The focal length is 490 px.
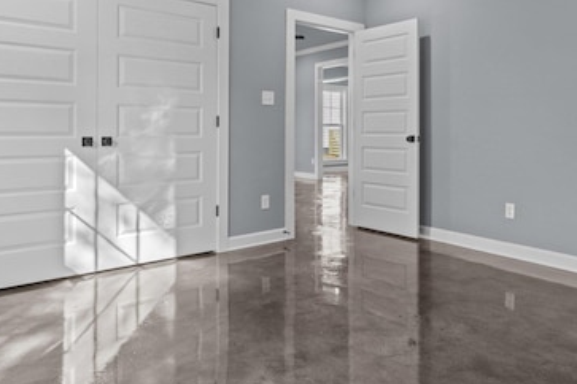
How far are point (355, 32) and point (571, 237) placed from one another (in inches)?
114

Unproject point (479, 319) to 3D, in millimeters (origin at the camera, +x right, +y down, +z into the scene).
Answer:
(1075, 710, 2754)

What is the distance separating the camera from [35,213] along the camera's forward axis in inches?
139

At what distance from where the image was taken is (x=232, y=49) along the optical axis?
4256 millimetres

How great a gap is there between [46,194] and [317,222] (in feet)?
9.60

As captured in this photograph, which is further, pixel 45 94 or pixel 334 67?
pixel 334 67

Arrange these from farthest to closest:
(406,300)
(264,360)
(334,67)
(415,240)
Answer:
(334,67) → (415,240) → (406,300) → (264,360)

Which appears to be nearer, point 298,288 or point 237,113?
point 298,288

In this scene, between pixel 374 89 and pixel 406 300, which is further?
pixel 374 89

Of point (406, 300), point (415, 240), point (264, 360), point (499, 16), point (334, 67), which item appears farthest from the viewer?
point (334, 67)

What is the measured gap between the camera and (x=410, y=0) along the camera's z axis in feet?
15.2

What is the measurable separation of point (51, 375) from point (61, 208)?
5.14 feet

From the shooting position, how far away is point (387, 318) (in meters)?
2.83

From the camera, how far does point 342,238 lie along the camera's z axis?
15.9ft

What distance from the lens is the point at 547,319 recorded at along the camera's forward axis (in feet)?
8.93

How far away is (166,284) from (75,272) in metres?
0.71

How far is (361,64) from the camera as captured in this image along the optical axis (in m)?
5.02

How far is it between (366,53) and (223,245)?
2411 millimetres

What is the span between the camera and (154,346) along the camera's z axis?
2564 mm

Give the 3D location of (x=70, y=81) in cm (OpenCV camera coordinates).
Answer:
(-152, -79, 354)

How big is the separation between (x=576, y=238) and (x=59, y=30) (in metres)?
4.03

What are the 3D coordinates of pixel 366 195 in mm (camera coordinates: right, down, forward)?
(828, 32, 5121)

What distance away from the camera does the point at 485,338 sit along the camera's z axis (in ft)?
8.24
